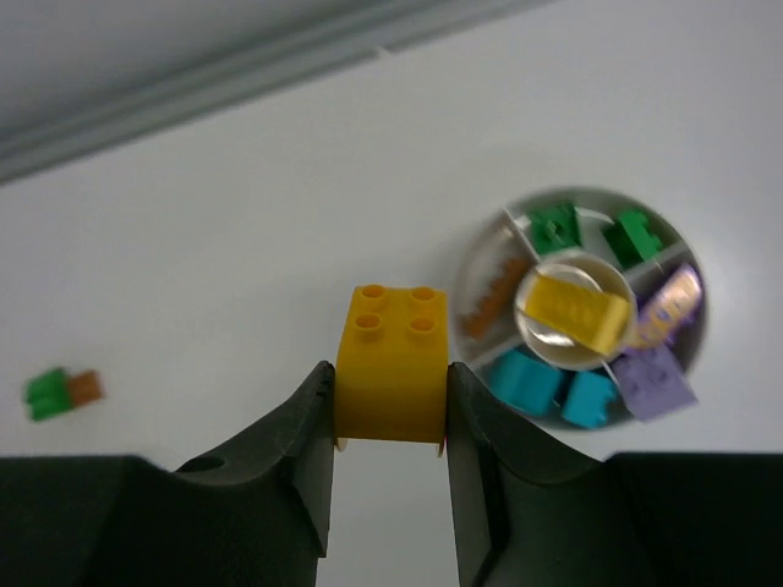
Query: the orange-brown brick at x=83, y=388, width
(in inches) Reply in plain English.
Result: To grasp the orange-brown brick at x=83, y=388, the gripper must open about 1.3 in.
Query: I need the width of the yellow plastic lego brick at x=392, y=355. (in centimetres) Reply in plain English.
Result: Side to side, the width of the yellow plastic lego brick at x=392, y=355 is about 3.1 cm.
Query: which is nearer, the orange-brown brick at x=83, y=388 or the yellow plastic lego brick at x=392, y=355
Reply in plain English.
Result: Of the yellow plastic lego brick at x=392, y=355 and the orange-brown brick at x=83, y=388, the one nearer the lens is the yellow plastic lego brick.
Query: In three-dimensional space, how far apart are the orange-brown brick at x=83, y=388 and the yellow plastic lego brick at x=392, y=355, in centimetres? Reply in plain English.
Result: Measured point to point, the orange-brown brick at x=83, y=388 and the yellow plastic lego brick at x=392, y=355 are 46.8 cm apart.
